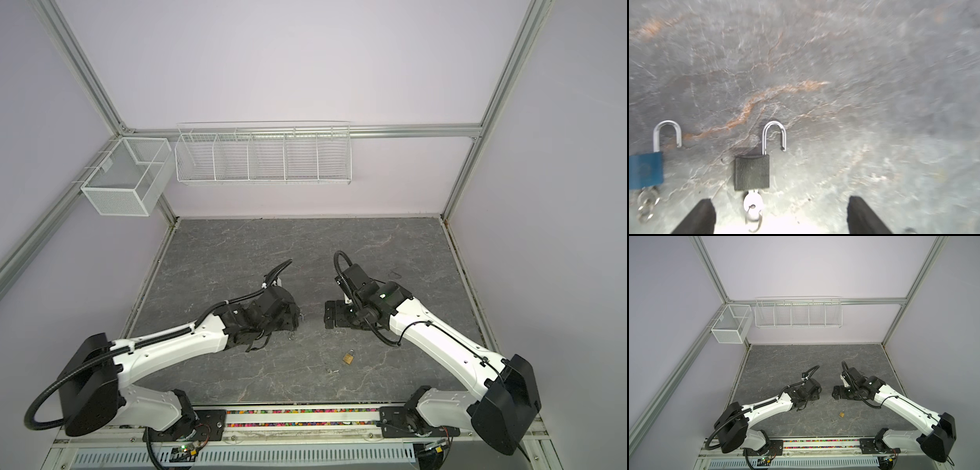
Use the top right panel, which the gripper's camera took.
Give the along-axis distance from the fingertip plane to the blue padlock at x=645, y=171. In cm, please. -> Roughly 5.8 centimetres
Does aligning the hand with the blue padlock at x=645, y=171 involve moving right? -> No
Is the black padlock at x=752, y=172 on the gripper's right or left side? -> Left
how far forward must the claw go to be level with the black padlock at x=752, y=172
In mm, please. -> Roughly 72 millimetres
